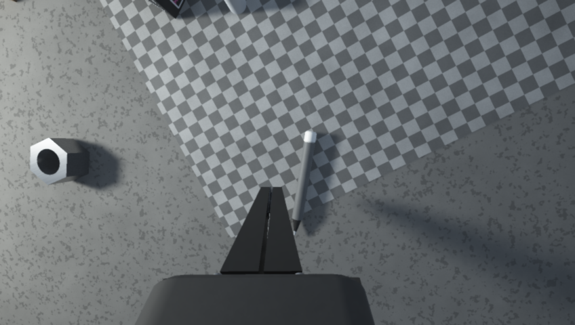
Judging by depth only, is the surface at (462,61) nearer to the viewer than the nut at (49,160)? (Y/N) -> Y.
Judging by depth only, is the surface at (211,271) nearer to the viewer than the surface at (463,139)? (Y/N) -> N.
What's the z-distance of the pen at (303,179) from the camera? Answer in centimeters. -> 18.3
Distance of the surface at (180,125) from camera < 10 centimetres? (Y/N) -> N.
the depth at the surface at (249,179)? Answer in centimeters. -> 19.8
